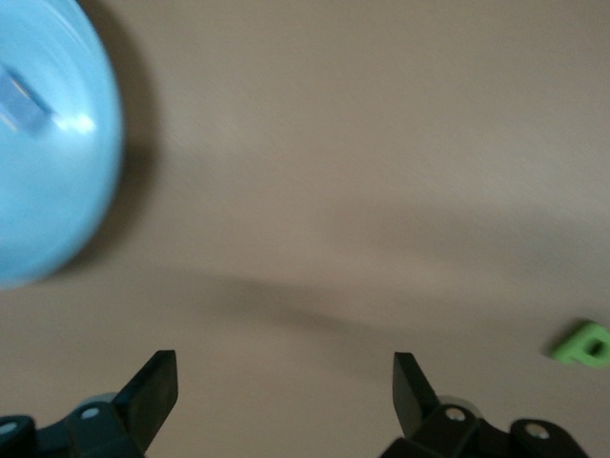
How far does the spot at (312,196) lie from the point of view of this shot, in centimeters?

The camera is 22.6 cm from the spot at (312,196).

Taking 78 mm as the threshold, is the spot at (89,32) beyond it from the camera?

Yep

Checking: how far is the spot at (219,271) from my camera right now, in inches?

Somewhere near 9.3 in.

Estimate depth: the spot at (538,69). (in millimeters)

Approximately 206 mm.

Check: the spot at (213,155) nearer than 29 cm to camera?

Yep

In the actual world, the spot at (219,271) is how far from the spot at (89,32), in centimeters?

15.0 cm or so.

